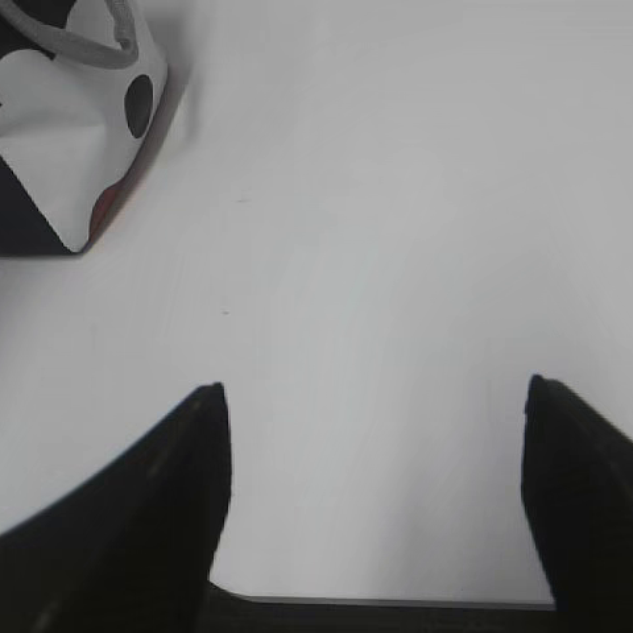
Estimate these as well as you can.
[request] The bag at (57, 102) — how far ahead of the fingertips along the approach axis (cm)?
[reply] 33.3 centimetres
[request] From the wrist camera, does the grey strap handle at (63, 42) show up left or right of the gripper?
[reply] Left
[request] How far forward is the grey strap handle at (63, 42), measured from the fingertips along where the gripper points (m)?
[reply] 0.318 metres
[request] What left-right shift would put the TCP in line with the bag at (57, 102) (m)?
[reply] Left 0.196 metres
